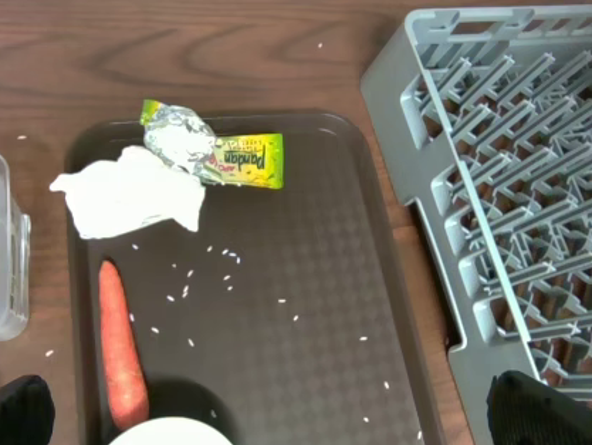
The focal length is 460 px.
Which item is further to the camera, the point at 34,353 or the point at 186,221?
the point at 186,221

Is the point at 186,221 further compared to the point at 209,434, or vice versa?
the point at 186,221

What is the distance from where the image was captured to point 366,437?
0.404 metres

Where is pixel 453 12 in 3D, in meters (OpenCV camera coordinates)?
(0.158, -0.212, 0.476)

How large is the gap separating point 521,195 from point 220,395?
38.6cm

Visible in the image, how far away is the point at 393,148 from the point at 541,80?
25.6 cm

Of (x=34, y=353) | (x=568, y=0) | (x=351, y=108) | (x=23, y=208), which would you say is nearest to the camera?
(x=34, y=353)

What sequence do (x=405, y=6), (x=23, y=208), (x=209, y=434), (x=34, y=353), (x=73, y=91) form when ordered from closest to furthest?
(x=209, y=434), (x=34, y=353), (x=23, y=208), (x=73, y=91), (x=405, y=6)

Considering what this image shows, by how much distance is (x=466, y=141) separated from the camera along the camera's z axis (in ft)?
1.786

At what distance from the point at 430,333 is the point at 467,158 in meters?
0.195

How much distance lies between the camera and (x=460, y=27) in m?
0.506

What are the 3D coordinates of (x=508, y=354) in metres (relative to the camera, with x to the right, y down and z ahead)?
(0.174, 0.108, 0.383)

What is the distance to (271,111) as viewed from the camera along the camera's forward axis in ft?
1.626

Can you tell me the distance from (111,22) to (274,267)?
0.315 metres

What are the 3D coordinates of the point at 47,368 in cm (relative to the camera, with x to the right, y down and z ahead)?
(-20.1, 11.8, 35.8)

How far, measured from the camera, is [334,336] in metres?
0.427

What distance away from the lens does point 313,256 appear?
0.449m

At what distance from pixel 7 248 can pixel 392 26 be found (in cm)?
49.7

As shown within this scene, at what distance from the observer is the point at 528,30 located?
0.539 metres

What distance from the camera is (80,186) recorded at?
1.255ft

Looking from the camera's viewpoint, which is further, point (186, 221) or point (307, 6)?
point (307, 6)

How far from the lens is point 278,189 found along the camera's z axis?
1.520ft

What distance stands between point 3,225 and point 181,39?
29.0 centimetres
